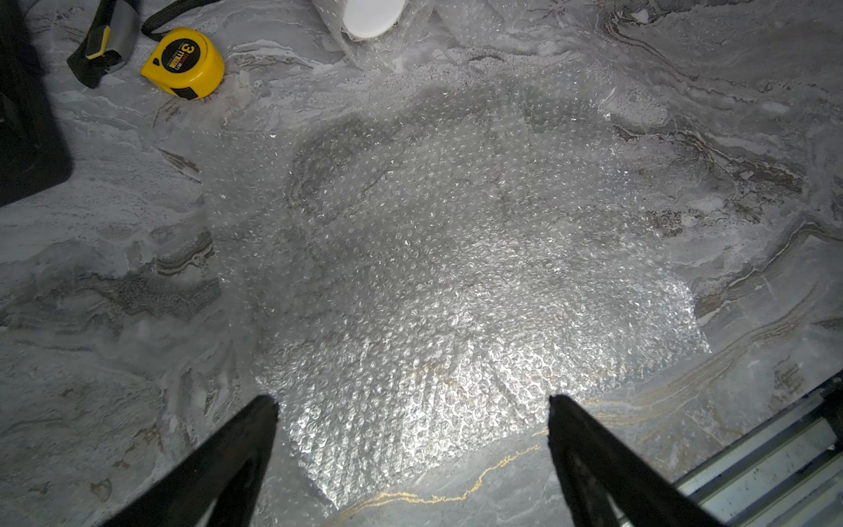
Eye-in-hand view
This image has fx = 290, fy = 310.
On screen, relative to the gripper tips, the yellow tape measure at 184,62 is higher.
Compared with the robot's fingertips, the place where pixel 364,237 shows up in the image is higher.
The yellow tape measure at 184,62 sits 0.267m from the camera.
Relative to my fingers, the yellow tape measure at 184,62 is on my left.
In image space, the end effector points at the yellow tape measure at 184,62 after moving up.
